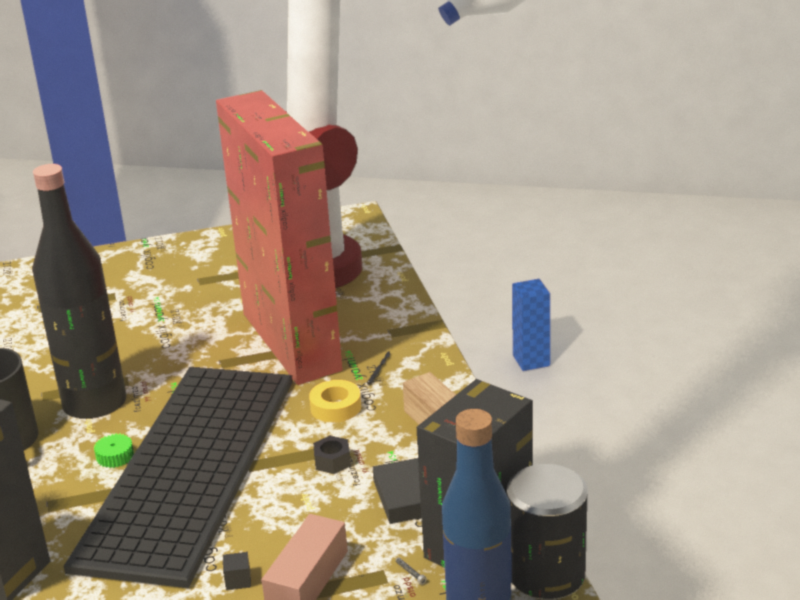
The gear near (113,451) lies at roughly 4.8 feet from the camera.
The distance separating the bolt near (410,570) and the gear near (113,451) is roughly 1.3 feet.
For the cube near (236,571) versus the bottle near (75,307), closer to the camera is the cube.
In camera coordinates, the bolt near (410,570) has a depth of 4.2 feet.
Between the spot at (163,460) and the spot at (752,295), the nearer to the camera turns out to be the spot at (163,460).
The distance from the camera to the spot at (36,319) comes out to 5.8 feet.
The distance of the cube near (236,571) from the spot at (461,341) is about 6.6 feet.
